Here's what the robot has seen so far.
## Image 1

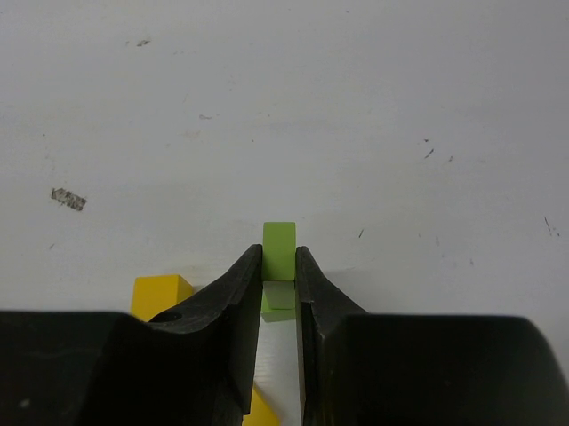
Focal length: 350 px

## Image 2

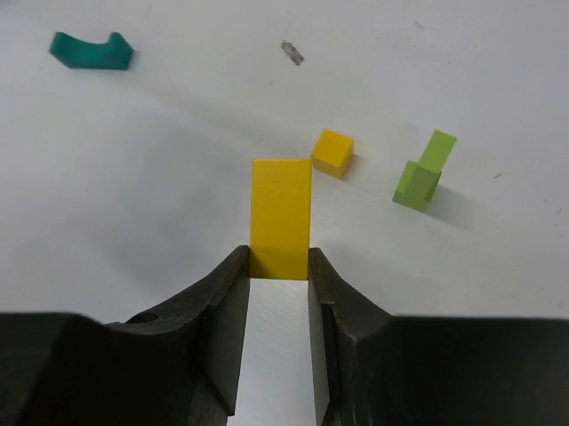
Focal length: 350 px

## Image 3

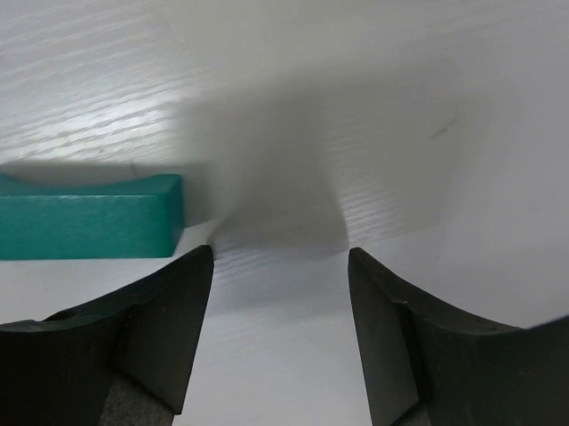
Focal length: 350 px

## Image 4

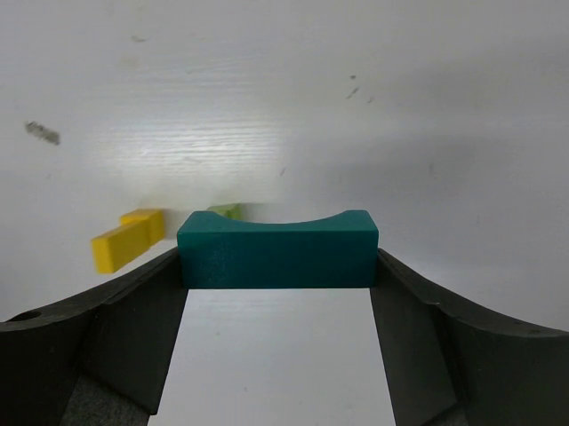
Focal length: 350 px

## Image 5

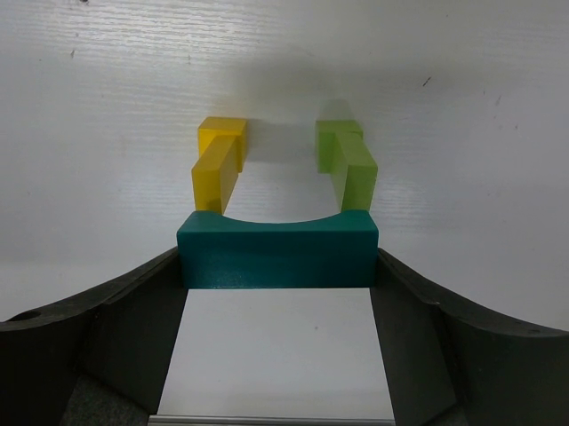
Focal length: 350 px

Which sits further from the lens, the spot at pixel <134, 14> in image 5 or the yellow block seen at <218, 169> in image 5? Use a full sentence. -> Between the yellow block seen at <218, 169> in image 5 and the spot at pixel <134, 14> in image 5, the more distant from the lens is the spot at pixel <134, 14> in image 5.
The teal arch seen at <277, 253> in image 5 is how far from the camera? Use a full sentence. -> The estimated depth of the teal arch seen at <277, 253> in image 5 from the camera is 13 centimeters.
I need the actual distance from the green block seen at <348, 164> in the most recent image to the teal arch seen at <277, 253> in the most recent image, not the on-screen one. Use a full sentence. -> The teal arch seen at <277, 253> in the most recent image lies at a distance from the green block seen at <348, 164> in the most recent image of about 5 centimeters.
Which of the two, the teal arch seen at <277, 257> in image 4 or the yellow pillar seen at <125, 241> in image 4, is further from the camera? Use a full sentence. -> Comparing the teal arch seen at <277, 257> in image 4 with the yellow pillar seen at <125, 241> in image 4, the object at greater depth is the yellow pillar.
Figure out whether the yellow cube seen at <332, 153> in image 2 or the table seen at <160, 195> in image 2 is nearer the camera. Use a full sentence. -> Comparing the table seen at <160, 195> in image 2 with the yellow cube seen at <332, 153> in image 2, the nearer to the camera is the yellow cube.
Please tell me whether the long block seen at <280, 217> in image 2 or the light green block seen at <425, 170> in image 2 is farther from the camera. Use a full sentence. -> Of the long block seen at <280, 217> in image 2 and the light green block seen at <425, 170> in image 2, the one sitting further away is the light green block.
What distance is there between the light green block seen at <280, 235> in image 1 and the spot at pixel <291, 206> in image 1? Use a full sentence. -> The spot at pixel <291, 206> in image 1 lies at a distance from the light green block seen at <280, 235> in image 1 of about 9 centimeters.
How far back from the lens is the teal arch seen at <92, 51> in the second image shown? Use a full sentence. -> In camera coordinates, the teal arch seen at <92, 51> in the second image shown has a depth of 34 centimeters.
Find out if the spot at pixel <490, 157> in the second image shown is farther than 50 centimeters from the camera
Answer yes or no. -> no
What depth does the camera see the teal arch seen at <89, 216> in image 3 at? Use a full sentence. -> The distance between the lens and the teal arch seen at <89, 216> in image 3 is 11 centimeters.
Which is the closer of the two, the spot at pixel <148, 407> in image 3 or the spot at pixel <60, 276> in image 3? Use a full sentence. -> For the spot at pixel <148, 407> in image 3 versus the spot at pixel <60, 276> in image 3, closer to the camera is the spot at pixel <148, 407> in image 3.
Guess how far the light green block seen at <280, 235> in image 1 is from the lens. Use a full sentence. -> The camera depth at the light green block seen at <280, 235> in image 1 is 14 centimeters.
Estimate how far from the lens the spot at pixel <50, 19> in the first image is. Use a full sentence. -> The z-distance from the camera to the spot at pixel <50, 19> in the first image is 35 centimeters.
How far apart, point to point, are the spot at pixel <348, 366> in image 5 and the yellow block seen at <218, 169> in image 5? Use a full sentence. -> The estimated distance from the yellow block seen at <218, 169> in image 5 to the spot at pixel <348, 366> in image 5 is 25 centimeters.
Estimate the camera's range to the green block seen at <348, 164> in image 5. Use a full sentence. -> The estimated depth of the green block seen at <348, 164> in image 5 from the camera is 15 centimeters.
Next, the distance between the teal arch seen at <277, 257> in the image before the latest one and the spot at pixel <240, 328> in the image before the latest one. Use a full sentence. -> The direct distance between the teal arch seen at <277, 257> in the image before the latest one and the spot at pixel <240, 328> in the image before the latest one works out to 21 centimeters.
